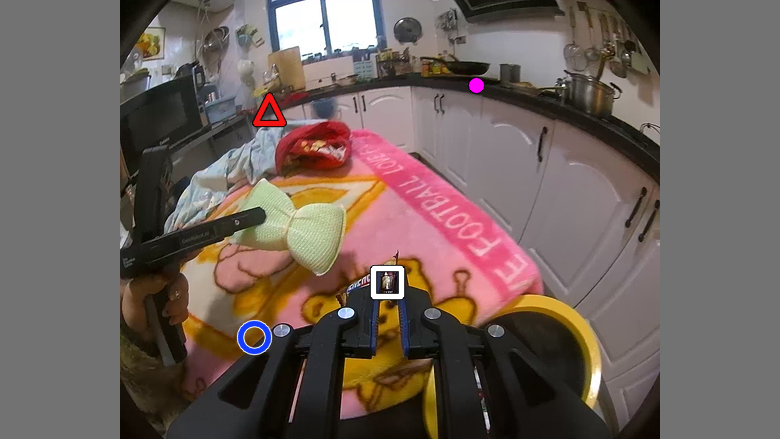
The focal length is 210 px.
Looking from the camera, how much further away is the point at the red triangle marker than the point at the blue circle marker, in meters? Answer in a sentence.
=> From the viewpoint, the point at the red triangle marker is farther than the point at the blue circle marker by approximately 0.972 m.
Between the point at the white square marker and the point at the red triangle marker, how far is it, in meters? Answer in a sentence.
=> The real-world distance between the point at the red triangle marker and the point at the white square marker is approximately 1.594 m.
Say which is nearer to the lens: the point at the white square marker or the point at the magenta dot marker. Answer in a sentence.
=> Out of the point at the white square marker and the point at the magenta dot marker, closest to the camera is the point at the white square marker.
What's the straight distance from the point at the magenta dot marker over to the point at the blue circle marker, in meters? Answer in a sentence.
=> The real-world distance between the point at the magenta dot marker and the point at the blue circle marker is approximately 1.068 m.
